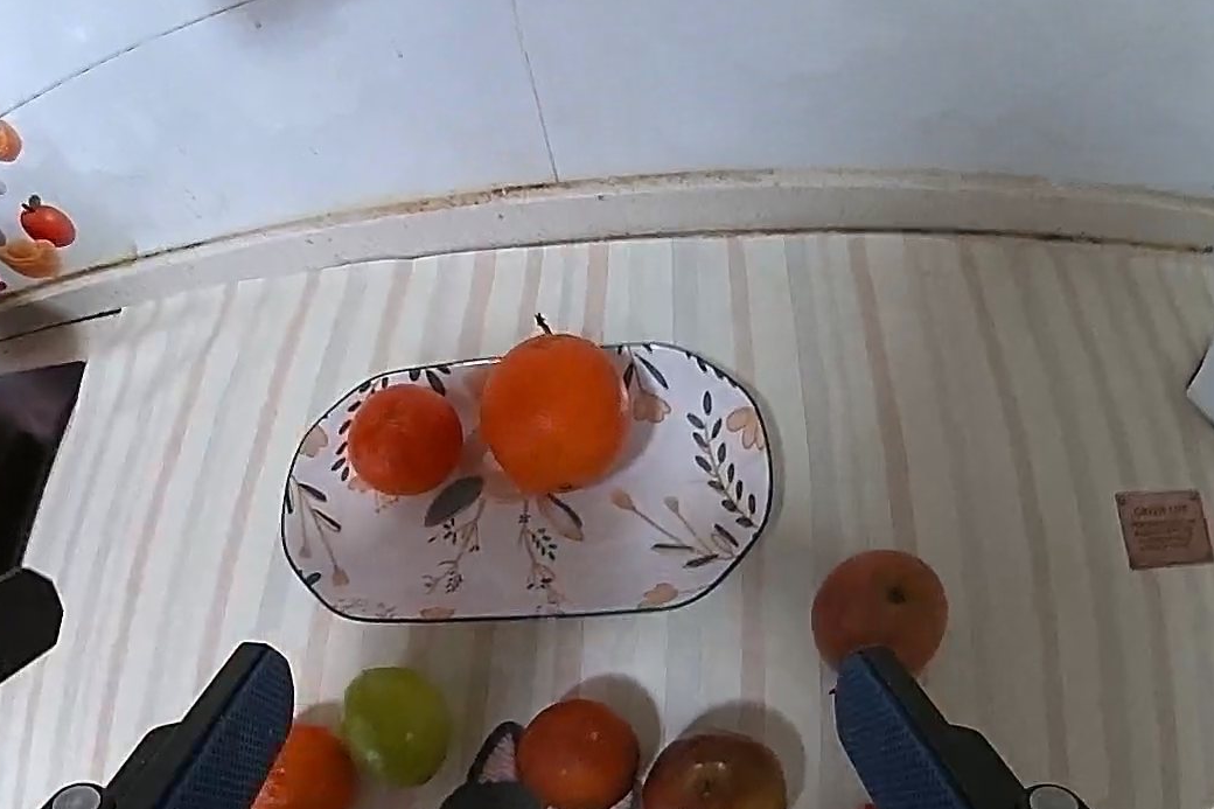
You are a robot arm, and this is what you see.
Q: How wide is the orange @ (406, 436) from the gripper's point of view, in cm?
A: approx. 6.4 centimetres
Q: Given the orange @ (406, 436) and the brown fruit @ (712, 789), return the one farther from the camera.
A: the orange
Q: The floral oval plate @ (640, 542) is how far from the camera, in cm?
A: approx. 37.6 centimetres
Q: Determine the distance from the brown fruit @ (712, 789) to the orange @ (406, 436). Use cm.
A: approx. 23.2 centimetres
